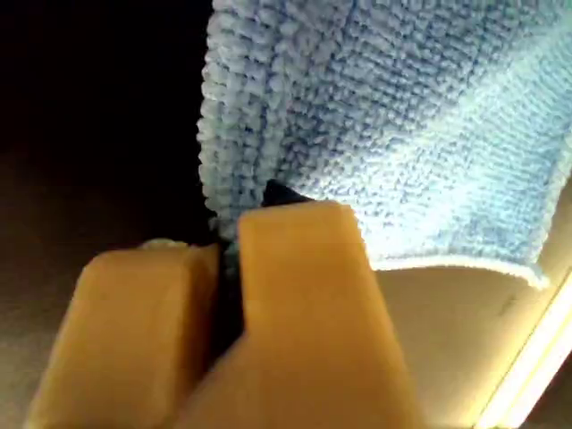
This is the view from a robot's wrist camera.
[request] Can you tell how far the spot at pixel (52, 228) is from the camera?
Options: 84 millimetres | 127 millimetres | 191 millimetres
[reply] 127 millimetres
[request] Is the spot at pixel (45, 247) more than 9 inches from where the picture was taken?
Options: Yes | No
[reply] No
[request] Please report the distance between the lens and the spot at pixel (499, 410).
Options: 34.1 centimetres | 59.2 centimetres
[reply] 34.1 centimetres
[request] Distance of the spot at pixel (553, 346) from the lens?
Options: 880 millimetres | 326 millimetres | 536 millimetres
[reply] 326 millimetres
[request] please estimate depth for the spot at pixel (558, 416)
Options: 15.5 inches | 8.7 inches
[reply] 15.5 inches
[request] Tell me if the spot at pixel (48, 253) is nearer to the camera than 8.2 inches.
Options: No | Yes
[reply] Yes
